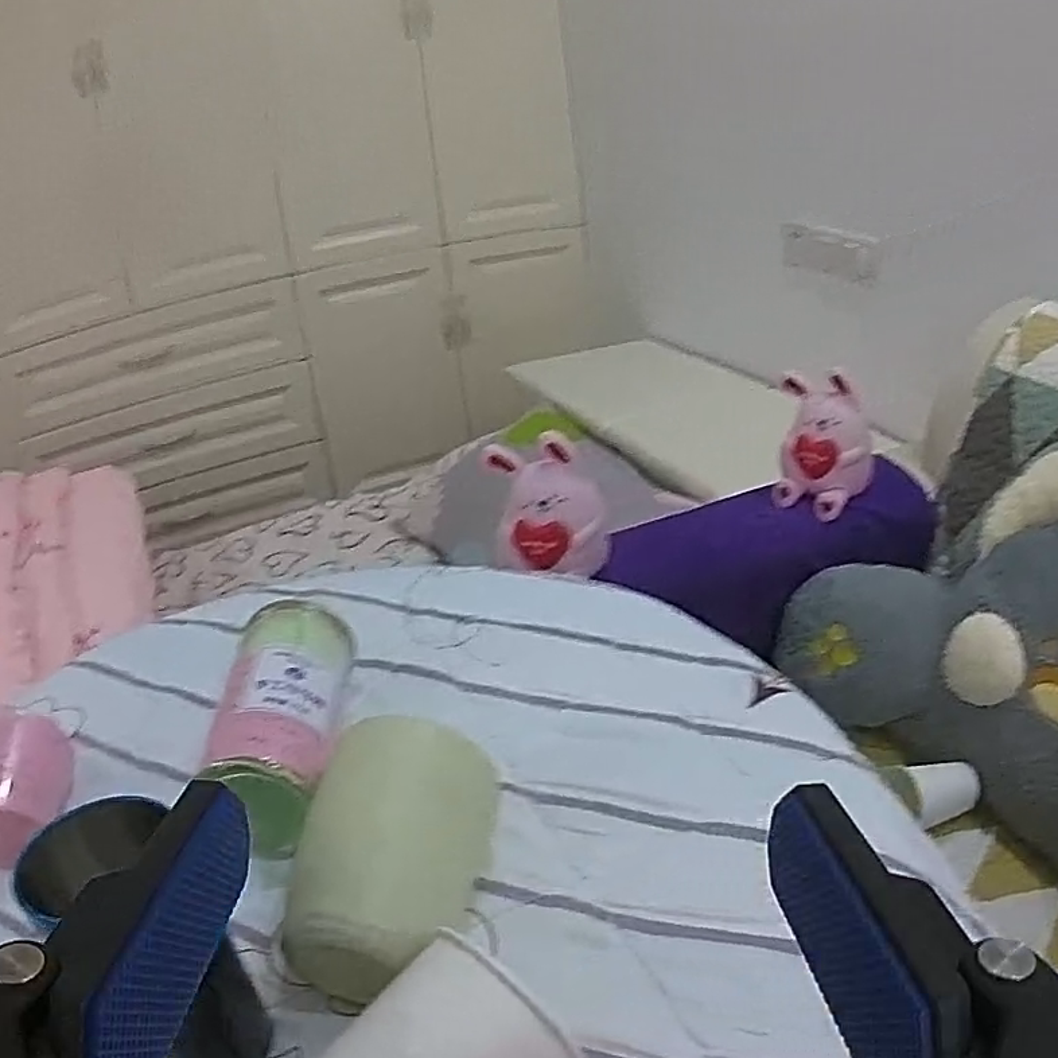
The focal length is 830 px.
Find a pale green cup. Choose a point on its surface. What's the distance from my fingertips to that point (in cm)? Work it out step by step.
Where the fingertips would meet: pixel (512, 811), depth ≈ 12.9 cm
Pale green cup: pixel (403, 809), depth ≈ 31.5 cm
Forward = object depth - fingertip depth = 31.5 - 12.9 = 18.6 cm
Right of the fingertips ≈ -4.1 cm
Down from the fingertips ≈ 5.2 cm
Total distance = √(forward² + right² + down²) = √(18.6² + (-4.1)² + 5.2²) = 19.7 cm
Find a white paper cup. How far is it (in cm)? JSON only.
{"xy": [455, 1051], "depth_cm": 22.7}
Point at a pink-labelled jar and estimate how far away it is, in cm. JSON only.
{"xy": [276, 718], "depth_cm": 37.7}
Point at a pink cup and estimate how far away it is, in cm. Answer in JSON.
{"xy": [15, 754], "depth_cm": 37.7}
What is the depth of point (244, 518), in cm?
211.6
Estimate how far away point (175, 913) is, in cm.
9.1
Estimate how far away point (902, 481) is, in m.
0.95
